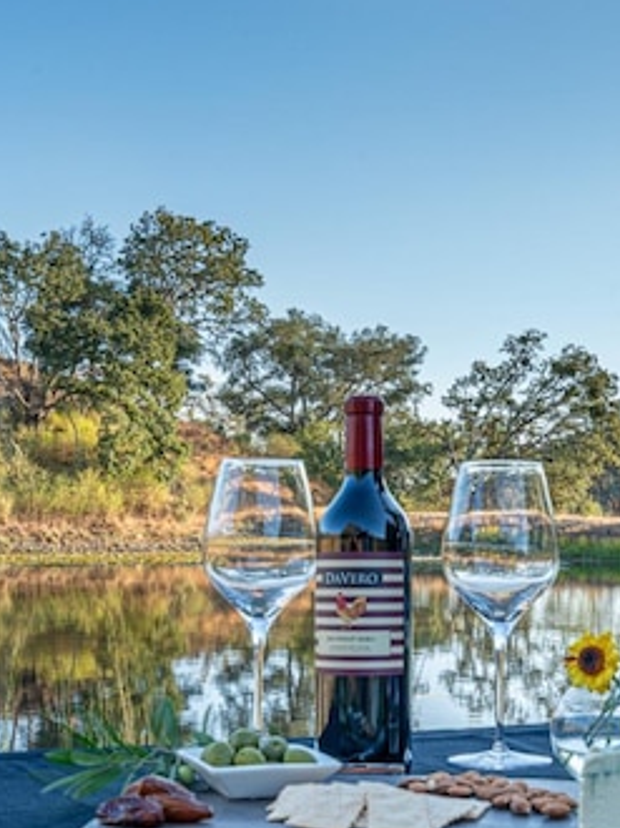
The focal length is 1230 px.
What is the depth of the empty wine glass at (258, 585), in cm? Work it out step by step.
Endpoints: (258, 457), (258, 731)
Actual size ≈ 19.6 cm
Apparent size = 731 − 457 = 274 px
Distance = focal length × actual size / apparent size = 1230 × 19.6 / 274 = 88.0 cm
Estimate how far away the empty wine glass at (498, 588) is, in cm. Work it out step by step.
Endpoints: (500, 458), (500, 771)
Actual size ≈ 23.5 cm
Apparent size = 771 − 458 = 313 px
Distance = focal length × actual size / apparent size = 1230 × 23.5 / 313 = 92.3 cm
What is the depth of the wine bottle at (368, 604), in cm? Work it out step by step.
Endpoints: (363, 393), (361, 770)
Actual size ≈ 26.5 cm
Apparent size = √((363 − 361)² + (770 − 393)²) = 377 px
Distance = focal length × actual size / apparent size = 1230 × 26.5 / 377 = 86.5 cm
